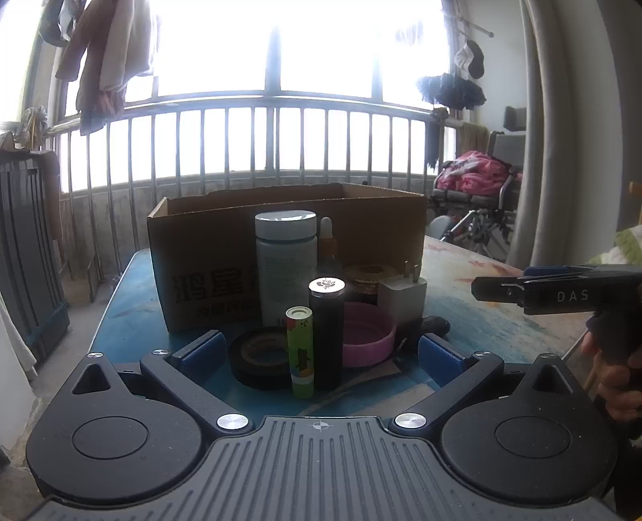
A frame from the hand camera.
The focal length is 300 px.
greater camera distance (the black tube at [327, 332], the gold disc at [367, 276]) ... gold disc
greater camera distance (the white charger plug at [401, 299], the tape roll at [257, 356]) ... white charger plug
greater camera distance (the open cardboard box at [225, 256], the white jar at [286, 261]) ... open cardboard box
greater camera distance (point [395, 39], the dropper bottle at [327, 244]) ... point [395, 39]
greater camera distance (point [89, 154], the green tube at [300, 353]) ... point [89, 154]
greater camera distance (point [402, 378], point [516, 125]) ... point [516, 125]
camera-nearest of point [551, 89] and point [373, 18] ... point [551, 89]
depth reading for point [356, 144] (inches) ... 66
